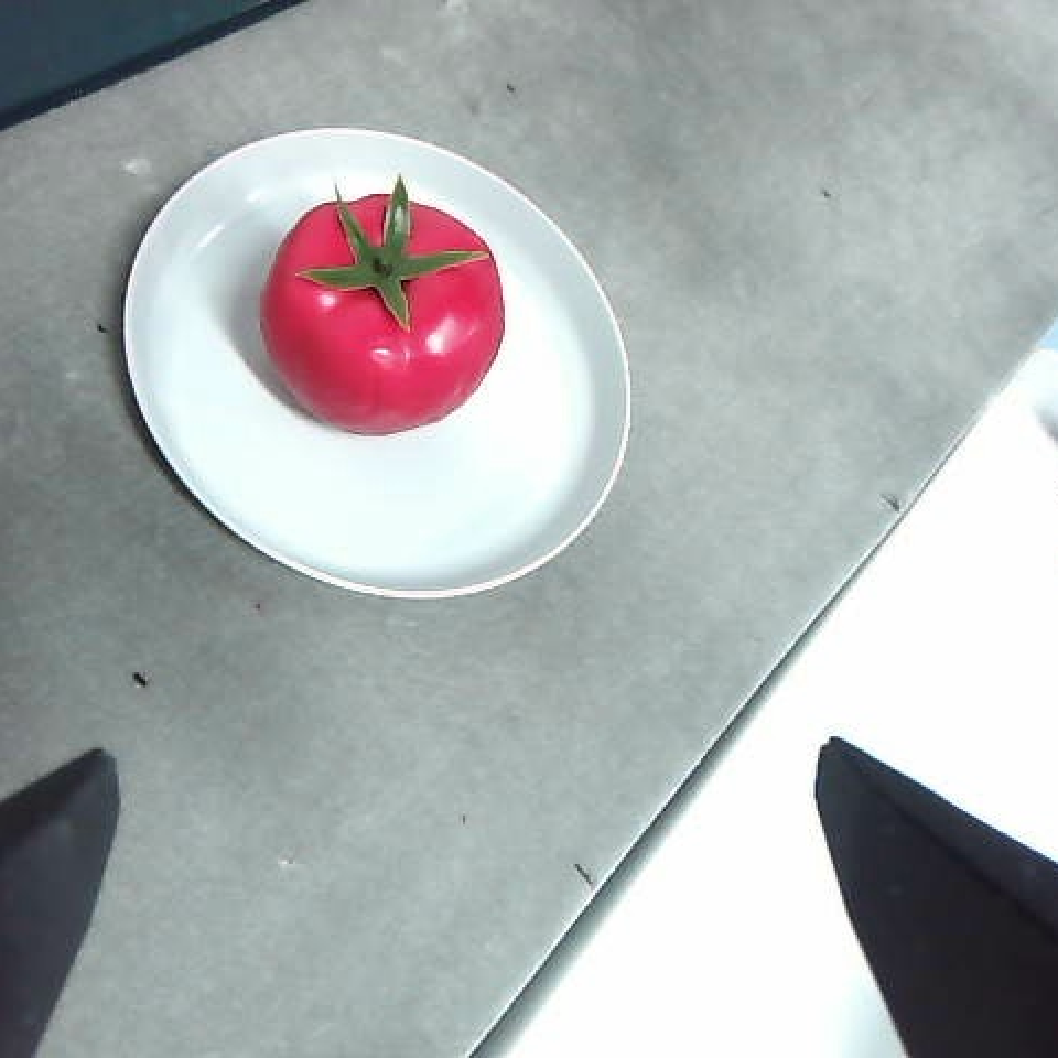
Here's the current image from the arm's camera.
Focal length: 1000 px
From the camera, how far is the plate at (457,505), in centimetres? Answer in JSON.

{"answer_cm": 36.4}

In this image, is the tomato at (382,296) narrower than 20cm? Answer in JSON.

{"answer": true}

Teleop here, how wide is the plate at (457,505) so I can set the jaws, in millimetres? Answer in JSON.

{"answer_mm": 187}

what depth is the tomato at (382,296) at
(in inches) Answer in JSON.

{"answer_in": 11.9}

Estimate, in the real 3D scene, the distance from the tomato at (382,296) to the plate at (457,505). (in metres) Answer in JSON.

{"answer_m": 0.089}

